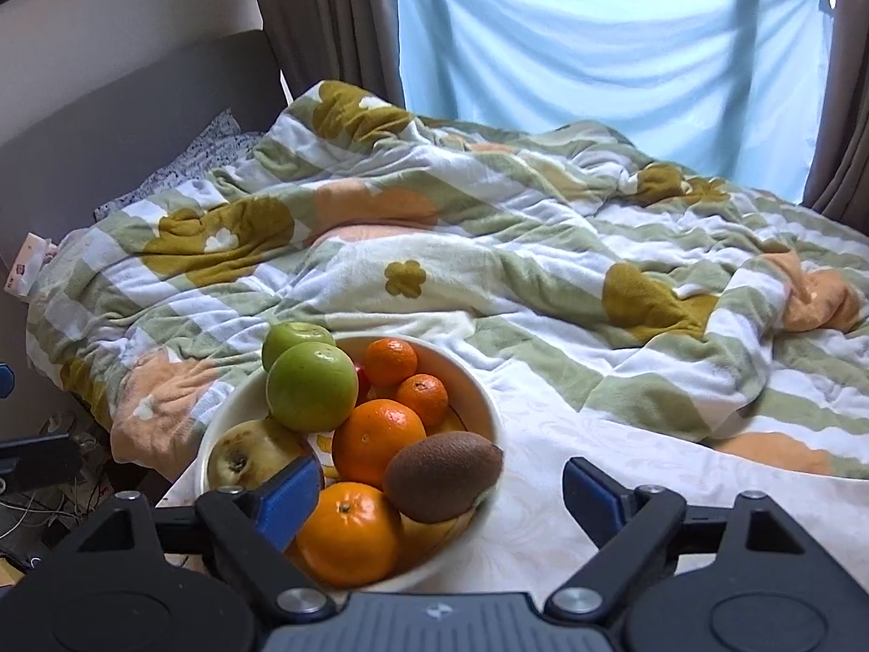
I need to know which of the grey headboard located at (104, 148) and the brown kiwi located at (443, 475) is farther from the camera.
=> grey headboard
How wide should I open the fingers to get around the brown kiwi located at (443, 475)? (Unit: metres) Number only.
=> 0.044
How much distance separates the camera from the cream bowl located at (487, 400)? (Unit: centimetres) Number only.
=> 28.3
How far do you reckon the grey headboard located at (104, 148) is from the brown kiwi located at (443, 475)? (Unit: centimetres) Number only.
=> 119.3
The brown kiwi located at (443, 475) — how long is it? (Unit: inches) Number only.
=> 2.5
